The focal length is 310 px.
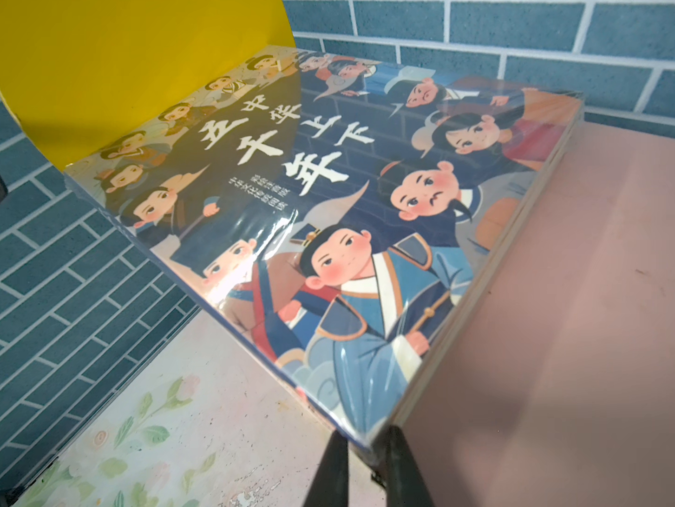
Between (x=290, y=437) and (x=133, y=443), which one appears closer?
(x=290, y=437)

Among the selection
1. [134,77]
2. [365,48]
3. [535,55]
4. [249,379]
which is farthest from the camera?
[249,379]

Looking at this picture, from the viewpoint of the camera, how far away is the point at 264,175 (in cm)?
15.7

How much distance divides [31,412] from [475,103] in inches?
30.87

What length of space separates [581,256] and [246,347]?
134 mm

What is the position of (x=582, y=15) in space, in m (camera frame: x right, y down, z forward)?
(0.211, -0.192, 0.260)

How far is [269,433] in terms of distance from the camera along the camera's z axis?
0.504m

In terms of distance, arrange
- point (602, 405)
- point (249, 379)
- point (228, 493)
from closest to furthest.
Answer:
point (602, 405) → point (228, 493) → point (249, 379)

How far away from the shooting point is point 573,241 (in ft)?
0.418

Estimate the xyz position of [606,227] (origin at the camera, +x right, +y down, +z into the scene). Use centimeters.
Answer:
(11.7, -1.1, 12.8)

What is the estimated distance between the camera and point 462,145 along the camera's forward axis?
0.139 metres

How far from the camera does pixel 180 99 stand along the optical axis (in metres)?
0.233

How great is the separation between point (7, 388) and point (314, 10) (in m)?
0.704

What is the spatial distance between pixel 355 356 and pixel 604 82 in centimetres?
35.3

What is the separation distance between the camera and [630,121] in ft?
0.922

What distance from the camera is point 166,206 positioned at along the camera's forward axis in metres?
0.157

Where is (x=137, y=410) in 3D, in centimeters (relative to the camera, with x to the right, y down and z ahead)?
(-35.6, 26.5, 58.3)

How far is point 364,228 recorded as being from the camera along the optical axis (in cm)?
12.1

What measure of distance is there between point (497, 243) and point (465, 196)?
0.023m

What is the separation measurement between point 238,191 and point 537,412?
145 mm

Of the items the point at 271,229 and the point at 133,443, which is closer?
the point at 271,229

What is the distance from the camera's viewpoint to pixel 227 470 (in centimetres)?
48.7

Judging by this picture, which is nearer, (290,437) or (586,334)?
(586,334)
